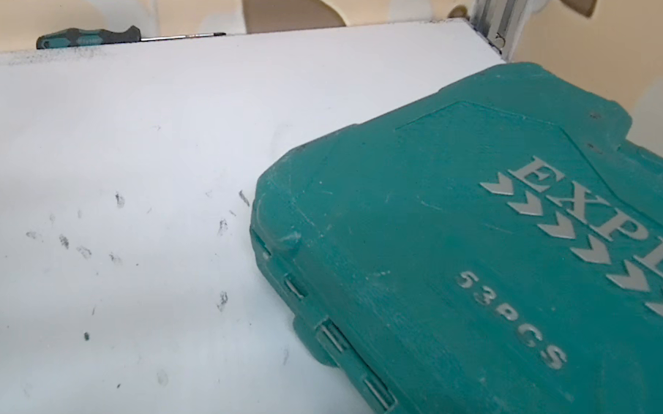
camera to the spot at pixel (247,407) distance pls 19.8 centimetres.
Which is the closer of the two, the spot at pixel (522,169) or the spot at pixel (163,43)? The spot at pixel (522,169).
Quick one: depth of the spot at pixel (55,101)? 34.5 centimetres.
